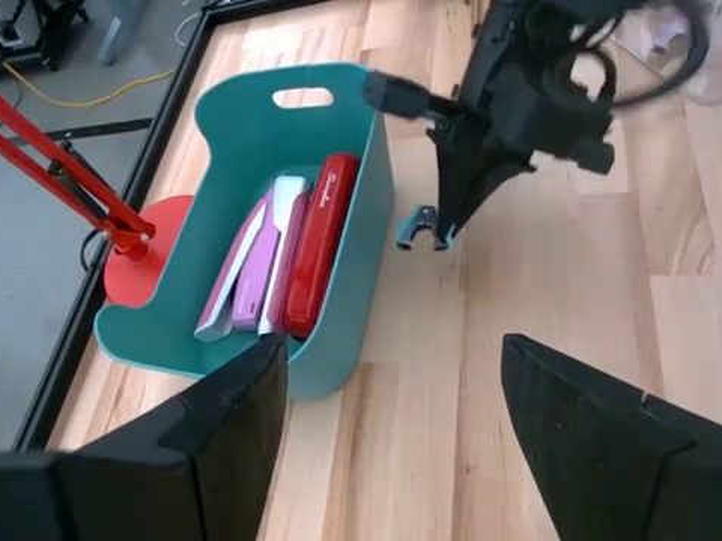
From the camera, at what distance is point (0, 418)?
161.2 centimetres

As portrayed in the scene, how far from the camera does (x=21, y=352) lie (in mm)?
1727

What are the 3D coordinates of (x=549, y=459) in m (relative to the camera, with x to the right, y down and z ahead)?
(0.033, 0.033, 0.086)

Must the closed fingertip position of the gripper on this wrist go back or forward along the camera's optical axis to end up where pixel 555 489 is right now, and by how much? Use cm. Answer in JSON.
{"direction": "back", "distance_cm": 2.5}

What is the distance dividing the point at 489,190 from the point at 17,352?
1954mm

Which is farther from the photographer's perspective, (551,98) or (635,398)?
(551,98)

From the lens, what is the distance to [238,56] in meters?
0.67

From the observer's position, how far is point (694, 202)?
390 mm

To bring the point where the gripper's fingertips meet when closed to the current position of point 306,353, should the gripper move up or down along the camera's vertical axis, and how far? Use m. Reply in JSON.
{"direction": "down", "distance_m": 0.031}

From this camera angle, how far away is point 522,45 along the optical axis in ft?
0.97

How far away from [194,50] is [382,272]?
0.48 m

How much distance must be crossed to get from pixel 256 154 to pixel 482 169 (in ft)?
0.79

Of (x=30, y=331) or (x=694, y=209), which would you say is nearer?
(x=694, y=209)

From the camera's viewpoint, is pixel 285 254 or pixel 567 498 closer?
pixel 567 498

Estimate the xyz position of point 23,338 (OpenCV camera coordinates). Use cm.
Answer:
(-124.2, 25.2, 175.7)

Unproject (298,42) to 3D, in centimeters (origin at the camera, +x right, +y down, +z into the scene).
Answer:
(-8.3, -30.2, 64.6)

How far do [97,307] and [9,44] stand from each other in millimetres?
2842

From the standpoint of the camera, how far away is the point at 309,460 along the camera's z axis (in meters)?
0.38

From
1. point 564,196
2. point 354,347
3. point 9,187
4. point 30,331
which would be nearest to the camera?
point 354,347

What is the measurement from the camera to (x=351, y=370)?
0.39 meters

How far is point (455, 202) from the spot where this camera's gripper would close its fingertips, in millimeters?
267

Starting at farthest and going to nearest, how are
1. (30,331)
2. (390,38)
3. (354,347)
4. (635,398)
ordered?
(30,331) → (390,38) → (354,347) → (635,398)

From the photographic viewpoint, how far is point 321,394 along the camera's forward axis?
38.0 centimetres

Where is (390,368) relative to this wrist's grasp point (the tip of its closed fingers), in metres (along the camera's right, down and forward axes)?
(0.015, 0.059, 0.283)

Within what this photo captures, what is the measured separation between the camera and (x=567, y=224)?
0.41 m

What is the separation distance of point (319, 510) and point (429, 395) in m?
0.12

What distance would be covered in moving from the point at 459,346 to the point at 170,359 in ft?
0.76
